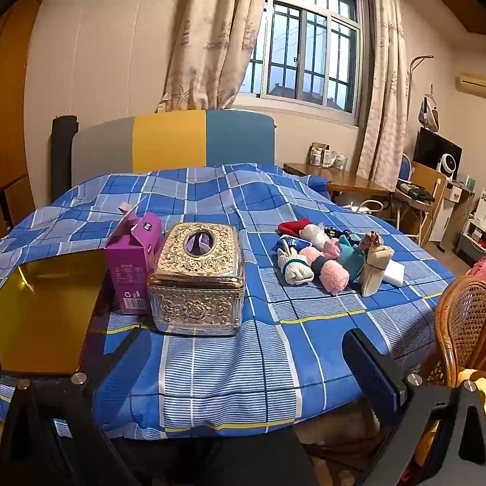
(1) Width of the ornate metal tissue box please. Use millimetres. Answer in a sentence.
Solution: I'd estimate 109 millimeters.
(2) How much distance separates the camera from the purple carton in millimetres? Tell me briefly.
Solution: Around 268 millimeters.
